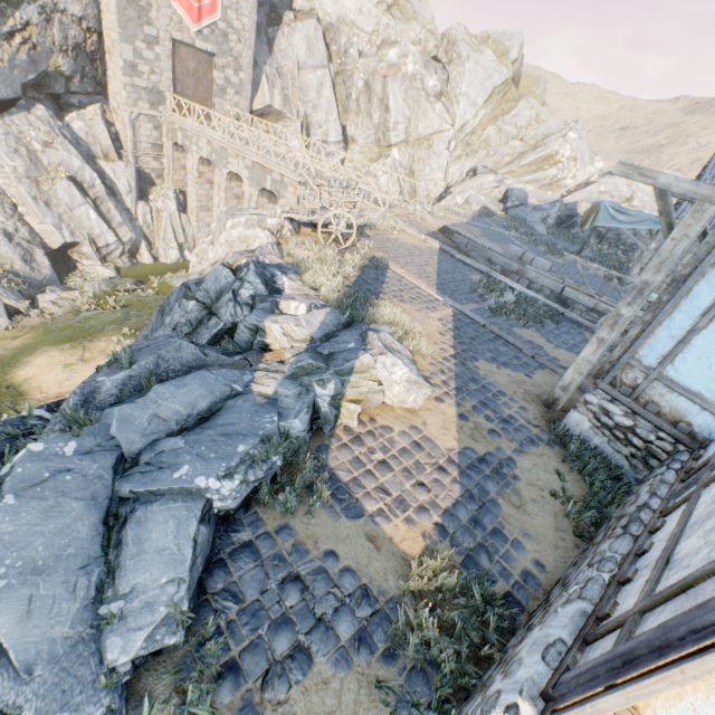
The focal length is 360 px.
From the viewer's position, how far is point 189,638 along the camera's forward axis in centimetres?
290

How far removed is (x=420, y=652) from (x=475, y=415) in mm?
3820

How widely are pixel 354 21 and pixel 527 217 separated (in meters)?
22.4

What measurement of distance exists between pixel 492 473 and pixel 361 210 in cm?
1225

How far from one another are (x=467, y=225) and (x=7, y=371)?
2242 centimetres

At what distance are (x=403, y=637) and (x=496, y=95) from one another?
4115 cm

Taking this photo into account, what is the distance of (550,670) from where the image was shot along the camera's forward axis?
2.48 metres

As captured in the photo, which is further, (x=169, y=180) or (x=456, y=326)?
(x=169, y=180)

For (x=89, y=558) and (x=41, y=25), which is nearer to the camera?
(x=89, y=558)

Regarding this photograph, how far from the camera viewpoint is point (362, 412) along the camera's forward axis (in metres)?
5.57

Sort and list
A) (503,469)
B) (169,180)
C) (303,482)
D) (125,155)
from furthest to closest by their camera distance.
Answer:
(169,180) > (125,155) > (503,469) > (303,482)

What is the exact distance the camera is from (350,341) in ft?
21.3

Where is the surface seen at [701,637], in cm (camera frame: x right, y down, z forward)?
(152, 124, 158)

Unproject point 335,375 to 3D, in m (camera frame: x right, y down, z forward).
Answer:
(-0.32, 0.27, 5.23)

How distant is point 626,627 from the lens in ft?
7.15

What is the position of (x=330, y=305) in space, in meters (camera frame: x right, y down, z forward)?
(-0.57, -1.09, 7.48)

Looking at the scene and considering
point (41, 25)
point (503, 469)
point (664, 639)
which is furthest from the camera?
point (41, 25)

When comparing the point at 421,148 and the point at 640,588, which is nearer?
the point at 640,588

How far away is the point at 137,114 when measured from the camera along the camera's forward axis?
22.4 m

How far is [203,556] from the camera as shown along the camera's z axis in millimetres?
3287

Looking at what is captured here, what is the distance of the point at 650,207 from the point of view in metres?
28.6

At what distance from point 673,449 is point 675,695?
490cm

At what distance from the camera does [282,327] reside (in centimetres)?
631
